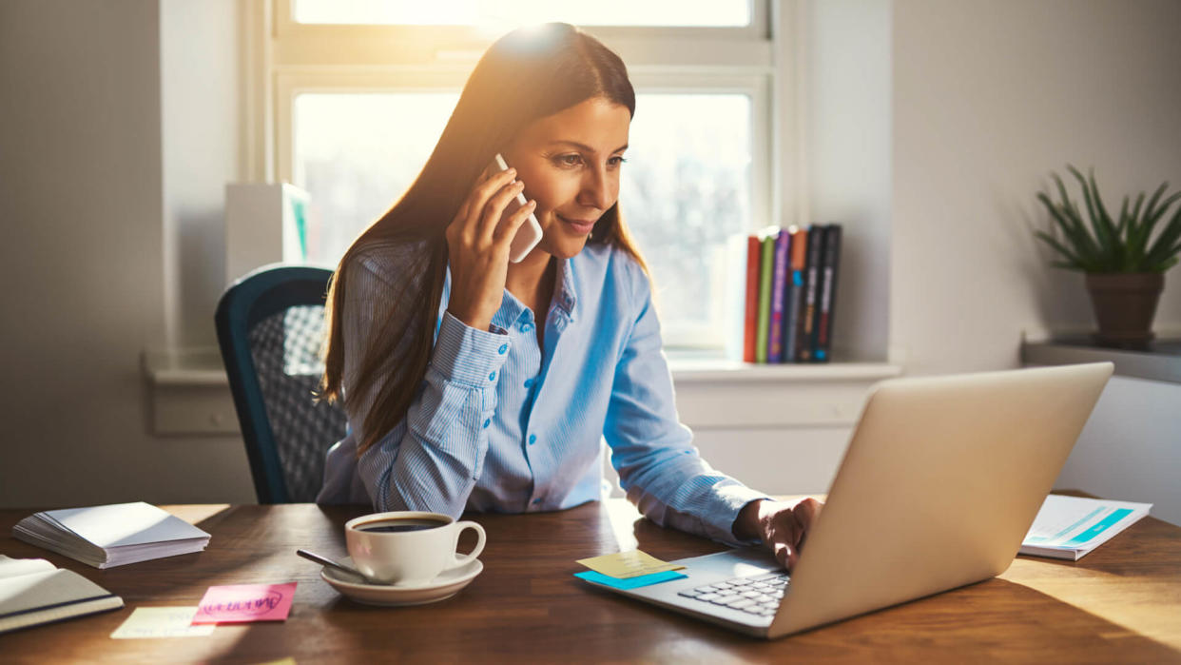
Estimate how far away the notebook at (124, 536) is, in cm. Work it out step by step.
Endpoints: (29, 544), (199, 527)
Actual size ~ 18.0 cm
Size in the image = sqrt((199 - 29)**2 + (544 - 527)**2) = 171 px
Focal length ~ 920 px
Distance from the camera = focal length * actual size / size in the image = 920 * 18.0 / 171 = 96.8 cm
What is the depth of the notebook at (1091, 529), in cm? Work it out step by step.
Endpoints: (1019, 553), (1151, 505)
Actual size ~ 16.1 cm
Size in the image = sqrt((1151 - 1019)**2 + (553 - 505)**2) = 140 px
Distance from the camera = focal length * actual size / size in the image = 920 * 16.1 / 140 = 105.8 cm
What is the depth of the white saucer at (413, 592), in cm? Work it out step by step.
Endpoints: (320, 577), (483, 568)
Actual size ~ 13.9 cm
Size in the image = sqrt((483 - 320)**2 + (577 - 568)**2) = 163 px
Distance from the camera = focal length * actual size / size in the image = 920 * 13.9 / 163 = 78.5 cm
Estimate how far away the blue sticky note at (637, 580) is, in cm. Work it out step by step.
Endpoints: (574, 576), (686, 576)
Actual size ~ 10.2 cm
Size in the image = 686 - 574 = 112 px
Distance from the camera = focal length * actual size / size in the image = 920 * 10.2 / 112 = 83.8 cm
